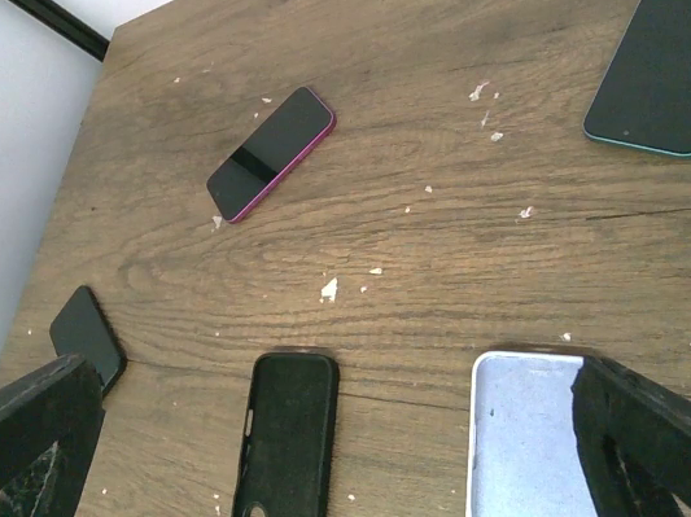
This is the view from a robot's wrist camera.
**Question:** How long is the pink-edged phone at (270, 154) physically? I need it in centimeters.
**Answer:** close to 14.9 centimeters

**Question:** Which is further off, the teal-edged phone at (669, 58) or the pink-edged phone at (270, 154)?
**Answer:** The pink-edged phone lies farther out.

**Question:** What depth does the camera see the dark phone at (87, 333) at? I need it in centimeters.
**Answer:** The camera is 54.8 centimeters from the dark phone at (87, 333).

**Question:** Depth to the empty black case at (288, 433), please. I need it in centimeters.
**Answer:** It's roughly 37.6 centimeters from the lens.

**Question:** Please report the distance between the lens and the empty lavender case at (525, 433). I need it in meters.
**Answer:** 0.291 meters from the camera.

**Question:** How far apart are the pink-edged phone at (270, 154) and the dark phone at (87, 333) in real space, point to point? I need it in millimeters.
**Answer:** Straight line: 285 millimeters.

